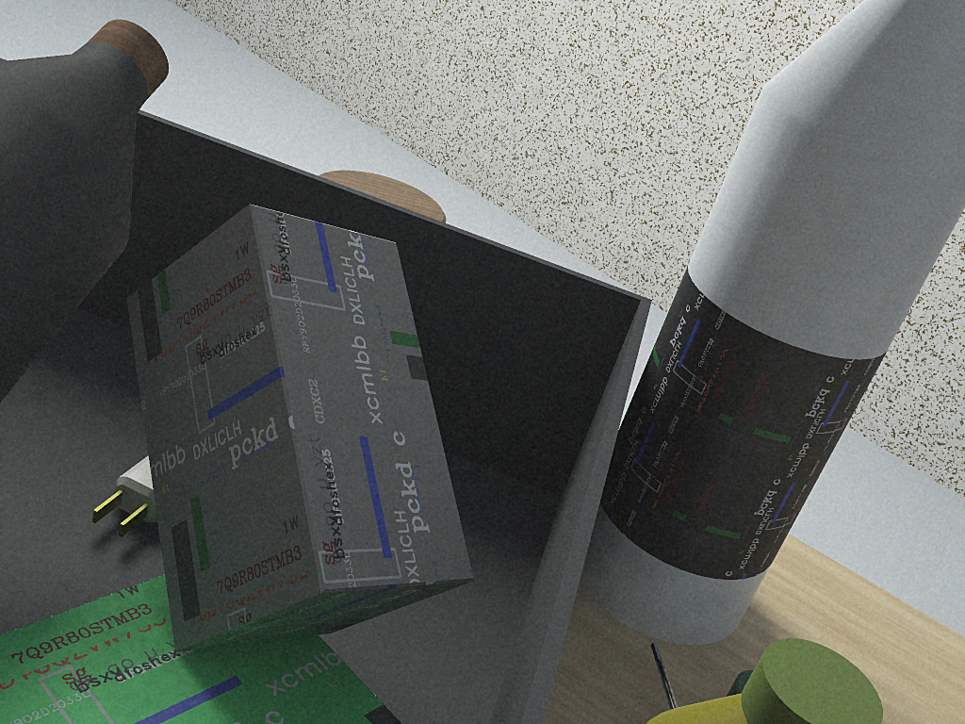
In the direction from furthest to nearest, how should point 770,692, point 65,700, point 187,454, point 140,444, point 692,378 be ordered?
point 140,444 → point 692,378 → point 187,454 → point 65,700 → point 770,692

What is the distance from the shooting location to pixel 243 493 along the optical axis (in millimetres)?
325

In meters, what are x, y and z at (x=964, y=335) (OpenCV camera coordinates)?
(1.144, -0.064, 2.543)

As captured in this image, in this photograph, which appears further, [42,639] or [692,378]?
[692,378]

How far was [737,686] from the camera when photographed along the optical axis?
0.438m

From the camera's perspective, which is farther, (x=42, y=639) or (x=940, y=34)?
(x=940, y=34)

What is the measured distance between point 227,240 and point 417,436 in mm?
88

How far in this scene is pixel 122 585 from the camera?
41.4 cm

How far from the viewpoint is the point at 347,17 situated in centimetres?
370.5

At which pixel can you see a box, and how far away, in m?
(290, 434), 0.314 m

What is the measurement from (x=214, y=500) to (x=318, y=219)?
0.704 feet

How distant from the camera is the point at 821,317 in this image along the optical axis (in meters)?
0.402

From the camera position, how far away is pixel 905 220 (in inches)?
15.08

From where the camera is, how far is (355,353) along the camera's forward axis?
347 mm

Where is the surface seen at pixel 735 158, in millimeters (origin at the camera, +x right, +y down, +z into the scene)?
(99, -80, 421)

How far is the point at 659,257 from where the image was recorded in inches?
120.48

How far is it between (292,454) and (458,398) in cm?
23.3

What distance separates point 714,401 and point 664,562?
8.0 cm
